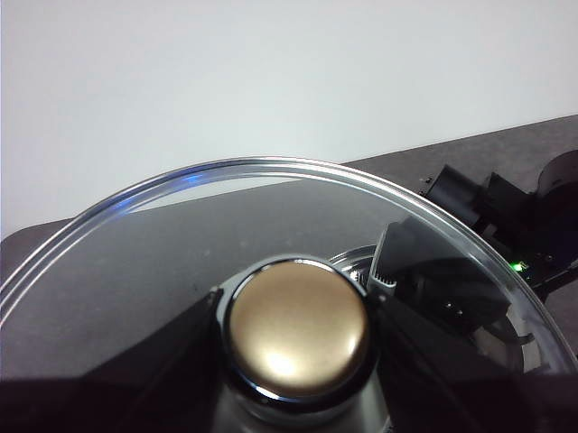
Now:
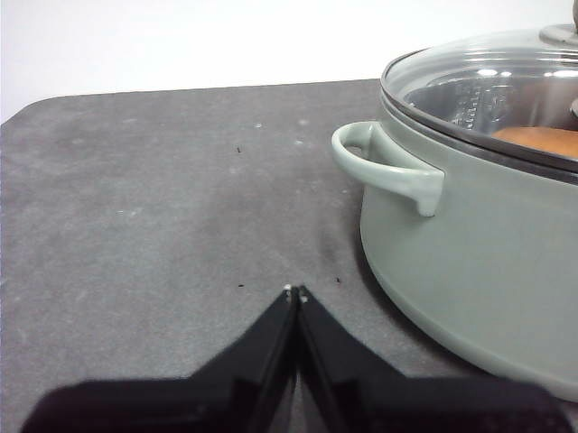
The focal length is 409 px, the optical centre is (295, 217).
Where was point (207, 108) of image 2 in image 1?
[164, 236]
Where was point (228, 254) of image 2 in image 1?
hidden
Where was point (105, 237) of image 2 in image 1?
hidden
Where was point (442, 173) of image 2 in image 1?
hidden
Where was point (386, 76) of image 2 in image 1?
hidden
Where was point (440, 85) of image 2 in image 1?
hidden
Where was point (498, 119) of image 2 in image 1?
hidden
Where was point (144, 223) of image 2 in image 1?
hidden
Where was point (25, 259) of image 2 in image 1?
out of view
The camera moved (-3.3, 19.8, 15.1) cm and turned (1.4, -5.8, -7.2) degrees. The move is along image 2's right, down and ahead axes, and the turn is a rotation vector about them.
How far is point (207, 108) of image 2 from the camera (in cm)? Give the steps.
Same point in image 1: (164, 236)
Lens distortion: small
With the camera's turn undone = (164, 236) rotated by (-1.4, 5.8, 7.2) degrees = (206, 232)
Shift in y = 232 - 108 = 124 px
Pixels from centre = 232 - 217 = 15 px
Depth = (focal length * move down - pixels from centre * move ahead) / shift = (409 * 19.8 - 15 * 15.1) / 124 = (8098.2 - 226.5) / 124 = 7871.7 / 124 = 63.5 cm
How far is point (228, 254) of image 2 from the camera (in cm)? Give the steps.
Same point in image 1: hidden, so can't triangulate
Depth by eye ~ 33.4 cm
